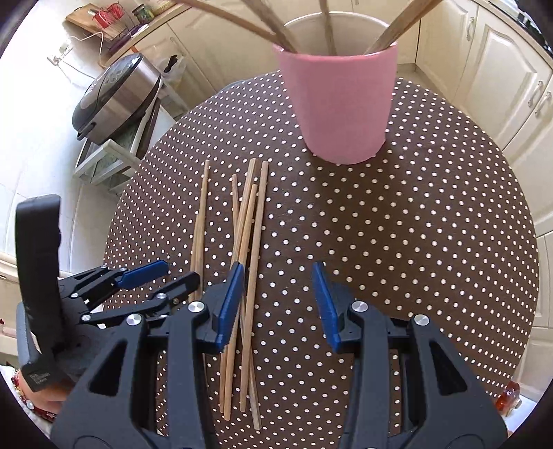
1. Find the distance between the spot at pixel [204, 164] and the silver rice cooker at [118, 97].
(a) 0.286 m
(b) 0.520 m
b
2. Find the distance between the spot at pixel [116, 123] and the pink cup at [339, 104].
(a) 1.419 m
(b) 0.708 m
b
3. Find the distance between the spot at pixel [157, 277] and the spot at pixel [201, 259].
(a) 0.026 m
(b) 0.055 m
(c) 0.116 m
(d) 0.243 m
b
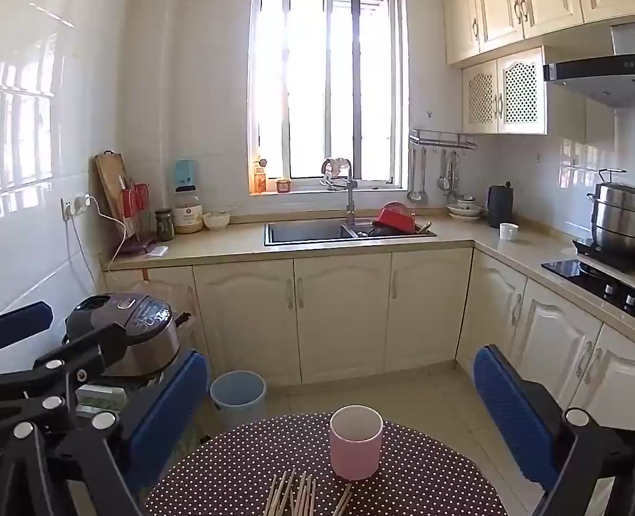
4. Find the distance between the pink cup at [356, 442] and the spot at pixel [377, 383].
(a) 1.311 m
(b) 4.992 m
(c) 9.739 m
(d) 2.558 m
a
5. Find the distance between the spot at pixel [254, 376] and the spot at pixel [308, 510].
(a) 0.491 m
(b) 0.233 m
(c) 1.035 m
c
6. Find the distance between the spot at pixel [137, 333] and the spot at pixel [287, 244].
(a) 1.228 m
(b) 0.776 m
(c) 0.491 m
(d) 0.310 m
b
